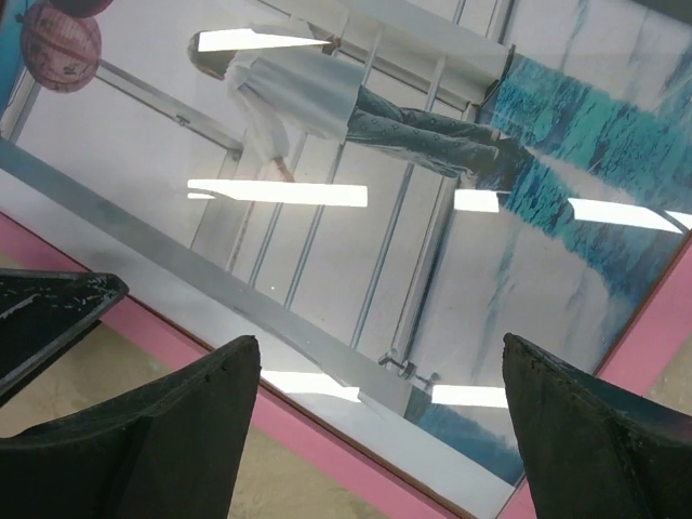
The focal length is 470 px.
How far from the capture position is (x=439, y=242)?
232 millimetres

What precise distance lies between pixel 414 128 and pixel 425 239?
0.055 meters

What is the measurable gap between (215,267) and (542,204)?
18.3 centimetres

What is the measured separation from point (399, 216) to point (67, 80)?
22.4 centimetres

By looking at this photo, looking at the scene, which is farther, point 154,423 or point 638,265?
point 638,265

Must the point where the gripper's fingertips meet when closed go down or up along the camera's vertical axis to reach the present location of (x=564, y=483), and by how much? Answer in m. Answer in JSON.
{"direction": "down", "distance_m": 0.018}

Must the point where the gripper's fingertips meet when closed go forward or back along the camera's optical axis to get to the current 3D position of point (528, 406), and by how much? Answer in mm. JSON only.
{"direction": "back", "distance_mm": 31}

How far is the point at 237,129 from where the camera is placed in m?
0.264

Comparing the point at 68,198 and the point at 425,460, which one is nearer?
the point at 425,460

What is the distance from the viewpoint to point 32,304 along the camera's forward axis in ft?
0.716

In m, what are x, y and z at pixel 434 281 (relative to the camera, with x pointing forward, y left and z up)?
(0.236, -0.045, -0.011)

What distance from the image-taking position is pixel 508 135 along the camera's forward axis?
21.4 cm

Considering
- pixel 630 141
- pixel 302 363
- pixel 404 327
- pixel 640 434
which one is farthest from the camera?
pixel 302 363

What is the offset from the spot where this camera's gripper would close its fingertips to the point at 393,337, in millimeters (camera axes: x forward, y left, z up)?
(101, -15, -13)

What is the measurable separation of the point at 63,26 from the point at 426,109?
23.1 centimetres

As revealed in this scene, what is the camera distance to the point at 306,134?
9.82 inches

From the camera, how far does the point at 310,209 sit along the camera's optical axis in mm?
253

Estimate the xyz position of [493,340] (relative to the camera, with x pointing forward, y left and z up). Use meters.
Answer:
(0.231, -0.075, -0.041)

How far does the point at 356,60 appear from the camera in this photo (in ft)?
0.773

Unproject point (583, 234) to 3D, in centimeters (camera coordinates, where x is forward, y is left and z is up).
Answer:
(20.7, -10.9, 1.2)

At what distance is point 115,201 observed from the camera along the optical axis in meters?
0.300

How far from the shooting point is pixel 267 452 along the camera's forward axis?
29.3cm

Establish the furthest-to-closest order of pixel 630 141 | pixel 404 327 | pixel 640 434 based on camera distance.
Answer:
pixel 404 327 > pixel 630 141 > pixel 640 434

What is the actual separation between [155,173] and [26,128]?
0.100m

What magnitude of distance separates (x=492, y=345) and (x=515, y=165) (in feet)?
0.293

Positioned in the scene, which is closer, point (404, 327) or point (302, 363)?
point (404, 327)

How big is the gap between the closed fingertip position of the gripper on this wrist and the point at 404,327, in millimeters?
100
